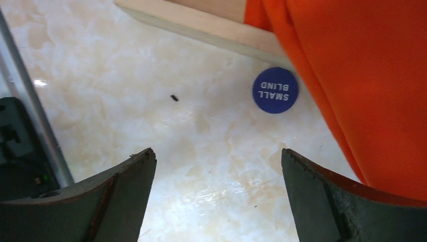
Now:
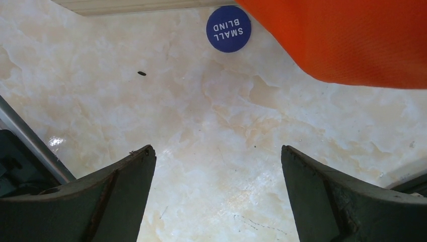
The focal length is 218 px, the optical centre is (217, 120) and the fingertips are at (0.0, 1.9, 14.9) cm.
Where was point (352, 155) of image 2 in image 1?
out of view
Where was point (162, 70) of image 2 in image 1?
[195, 102]
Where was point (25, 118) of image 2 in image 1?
[40, 94]
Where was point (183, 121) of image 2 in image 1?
[196, 158]
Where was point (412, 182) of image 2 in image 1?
out of view
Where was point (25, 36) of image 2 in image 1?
[71, 16]
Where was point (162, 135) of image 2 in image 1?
[171, 162]
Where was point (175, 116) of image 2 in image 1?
[191, 150]
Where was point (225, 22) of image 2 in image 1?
[274, 83]
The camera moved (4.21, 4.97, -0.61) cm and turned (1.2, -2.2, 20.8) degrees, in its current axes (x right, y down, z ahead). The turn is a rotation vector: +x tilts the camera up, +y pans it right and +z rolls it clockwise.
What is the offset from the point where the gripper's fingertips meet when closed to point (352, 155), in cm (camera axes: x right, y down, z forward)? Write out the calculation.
Same point in image 1: out of view, so can't triangulate
Depth by eye ≈ 24.6 cm
Right of the camera ≈ 15.4 cm
Down from the camera ≈ 3.9 cm
Offset = (right, down, depth) - fingertips = (15.4, 3.9, 24.6) - (0.0, 1.9, 14.9) = (15.4, 2.0, 9.7) cm
Between the fingers? no
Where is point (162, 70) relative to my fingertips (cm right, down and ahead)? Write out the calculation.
Same point in image 1: (195, 102)
Lens distortion: small
With the camera's turn undone = (195, 102) rotated by (-1.2, 2.2, -20.8) degrees = (199, 114)
Parallax in y = 114 - 70 = 44 px
Pixels from centre = 114 - 120 = -6 px
Depth = (focal length × move down - pixels from centre × move ahead) / parallax = (218 × 4.97 - (-6) × (-0.61)) / 44 = (1083.46 - 3.66) / 44 = 1079.8 / 44 = 24.5 cm
Right of the camera = (x - centre x) × depth / focal length = (162 - 217) × 24.5 / 218 = -6.2 cm
Down from the camera = (y - centre y) × depth / focal length = (70 - 120) × 24.5 / 218 = -5.6 cm
Offset = (right, down, depth) - fingertips = (-6.2, -5.6, 24.5) - (0.0, 1.9, 14.9) = (-6.2, -7.5, 9.6) cm
Between the fingers? no
